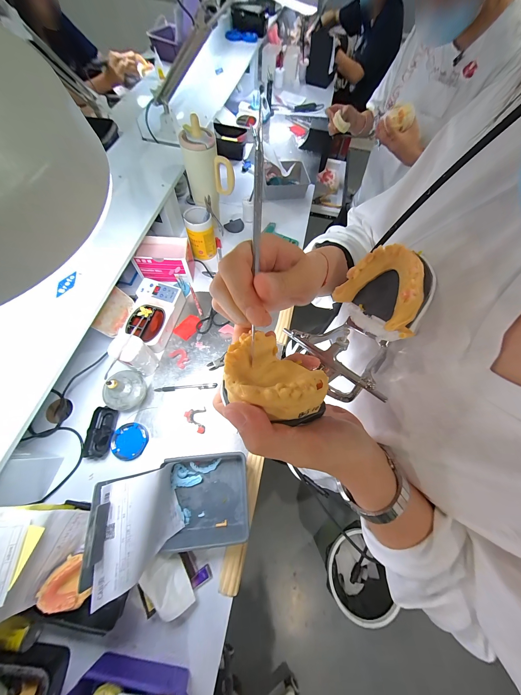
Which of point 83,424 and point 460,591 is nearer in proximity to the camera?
point 460,591

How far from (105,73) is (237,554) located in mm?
1806

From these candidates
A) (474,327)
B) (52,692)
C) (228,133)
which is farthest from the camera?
(228,133)

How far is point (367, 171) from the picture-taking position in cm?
94.2

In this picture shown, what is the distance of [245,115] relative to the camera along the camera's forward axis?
1.051 m

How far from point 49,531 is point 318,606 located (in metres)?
1.394

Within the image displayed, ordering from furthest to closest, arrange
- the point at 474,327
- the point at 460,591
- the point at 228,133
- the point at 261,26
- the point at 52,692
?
1. the point at 261,26
2. the point at 228,133
3. the point at 52,692
4. the point at 460,591
5. the point at 474,327

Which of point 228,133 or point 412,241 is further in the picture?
point 228,133

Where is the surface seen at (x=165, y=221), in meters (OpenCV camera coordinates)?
(-0.305, -0.405, 0.735)

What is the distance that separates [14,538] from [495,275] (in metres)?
0.655

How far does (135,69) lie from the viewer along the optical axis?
3.608ft

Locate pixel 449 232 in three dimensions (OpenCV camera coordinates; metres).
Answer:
(0.157, -0.096, 0.190)

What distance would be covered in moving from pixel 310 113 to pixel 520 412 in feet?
5.398

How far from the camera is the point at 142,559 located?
1.214ft

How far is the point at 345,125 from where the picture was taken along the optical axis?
0.753 m

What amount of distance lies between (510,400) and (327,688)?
2.041 meters

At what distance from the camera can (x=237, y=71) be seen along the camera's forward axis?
3.984 ft

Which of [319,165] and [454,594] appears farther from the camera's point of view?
[319,165]

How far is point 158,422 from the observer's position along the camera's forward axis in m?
0.562

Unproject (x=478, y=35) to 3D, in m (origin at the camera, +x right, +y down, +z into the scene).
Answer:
(0.563, -0.805, 0.590)

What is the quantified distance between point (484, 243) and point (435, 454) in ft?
0.530

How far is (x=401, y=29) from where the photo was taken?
1511 millimetres

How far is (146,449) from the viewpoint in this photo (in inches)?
21.11
